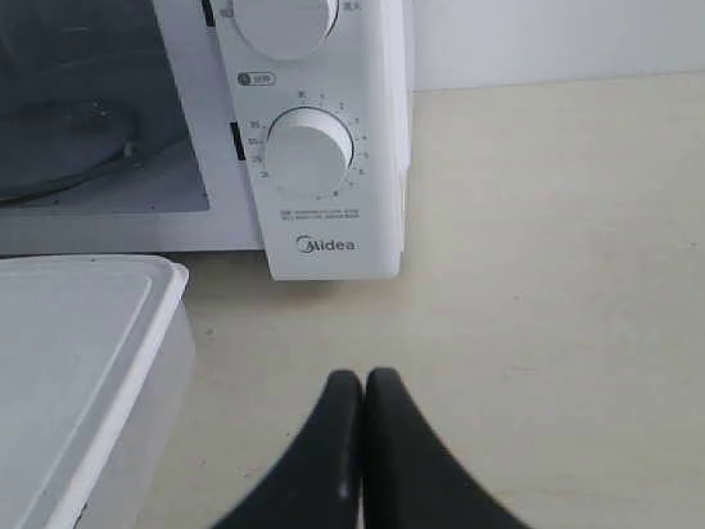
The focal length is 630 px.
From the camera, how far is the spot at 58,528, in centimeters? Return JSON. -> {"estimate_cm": 23.4}
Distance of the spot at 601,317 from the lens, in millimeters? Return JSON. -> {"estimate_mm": 359}
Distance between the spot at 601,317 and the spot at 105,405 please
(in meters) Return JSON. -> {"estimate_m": 0.261}
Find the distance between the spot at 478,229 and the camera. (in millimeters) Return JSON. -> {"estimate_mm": 440}
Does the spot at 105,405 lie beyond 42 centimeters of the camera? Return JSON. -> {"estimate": false}
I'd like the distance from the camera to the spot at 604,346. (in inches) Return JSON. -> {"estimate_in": 13.5}
